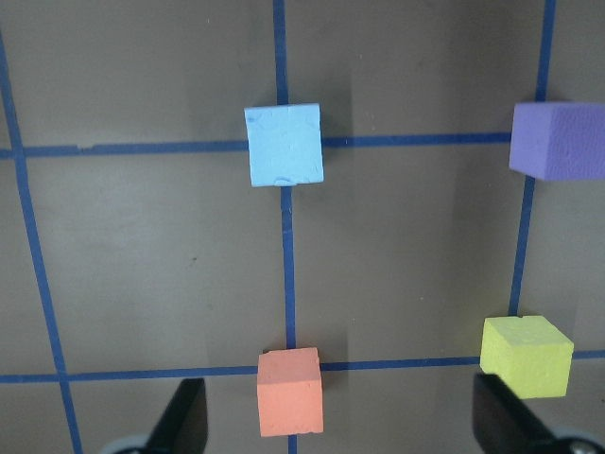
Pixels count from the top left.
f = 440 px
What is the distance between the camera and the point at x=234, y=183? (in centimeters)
41.8
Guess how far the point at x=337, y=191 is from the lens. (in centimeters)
42.3
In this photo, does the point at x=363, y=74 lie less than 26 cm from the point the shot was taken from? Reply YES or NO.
NO.
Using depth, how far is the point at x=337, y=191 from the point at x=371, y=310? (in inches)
5.2
